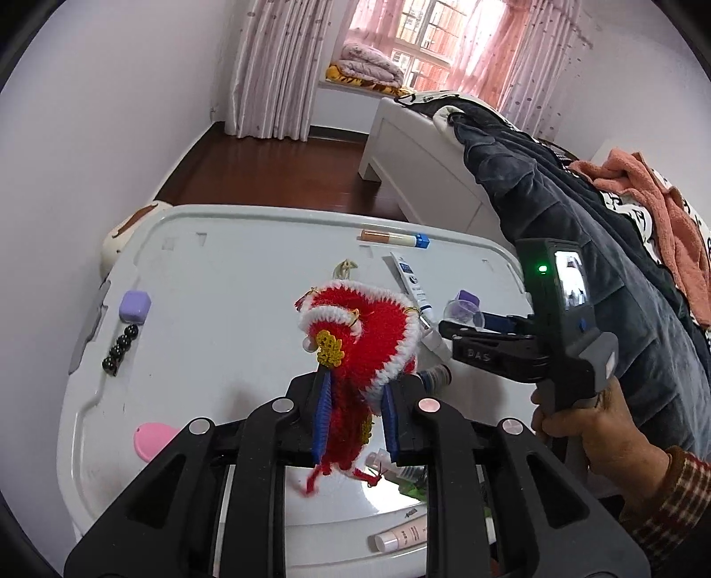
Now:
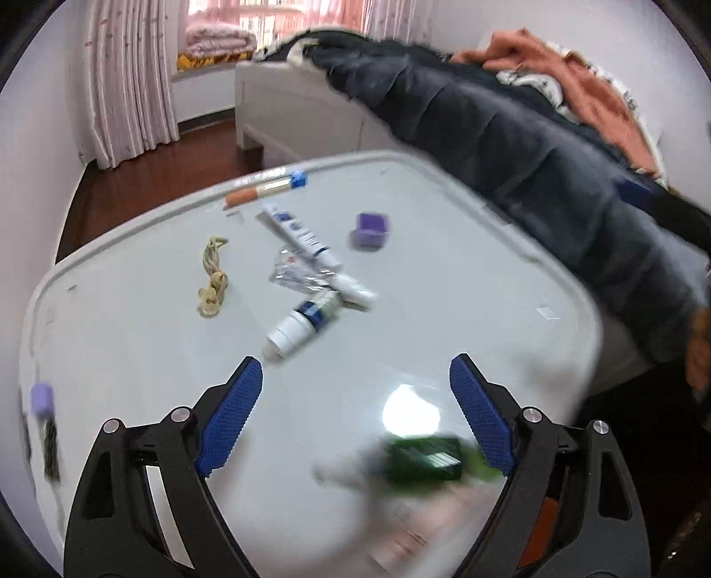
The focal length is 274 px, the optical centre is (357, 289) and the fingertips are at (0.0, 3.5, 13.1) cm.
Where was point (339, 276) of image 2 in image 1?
[434, 333]
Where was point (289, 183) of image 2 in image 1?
[414, 240]
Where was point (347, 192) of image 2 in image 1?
[456, 267]
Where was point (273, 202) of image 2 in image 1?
[400, 252]
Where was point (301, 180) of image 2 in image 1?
[424, 242]
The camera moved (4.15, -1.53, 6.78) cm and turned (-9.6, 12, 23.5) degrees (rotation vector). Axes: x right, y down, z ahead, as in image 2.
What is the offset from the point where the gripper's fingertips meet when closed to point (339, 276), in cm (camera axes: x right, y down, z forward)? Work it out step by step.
In image 1: (434, 333)
Lens distortion: too large to triangulate
Depth ≈ 23.4 cm
Right of the camera = (x - centre x) · depth / focal length = (339 - 357) · 23.4 / 274 = -1.5 cm
Down from the camera = (y - centre y) · depth / focal length = (276 - 289) · 23.4 / 274 = -1.1 cm
Offset = (right, down, depth) - fingertips = (-1.5, -1.1, 23.4) - (0.0, 3.5, 13.1) = (-1.5, -4.6, 10.3) cm
Between the fingers? no
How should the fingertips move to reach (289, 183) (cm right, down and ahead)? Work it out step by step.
In image 1: (414, 240)
Lens distortion: too large to triangulate
Depth ≈ 32.0 cm
Right of the camera ≈ -8.5 cm
Down from the camera ≈ -13.3 cm
Offset = (right, down, depth) - fingertips = (-8.5, -13.3, 32.0) - (0.0, 3.5, 13.1) = (-8.5, -16.8, 18.9) cm
Between the fingers? no
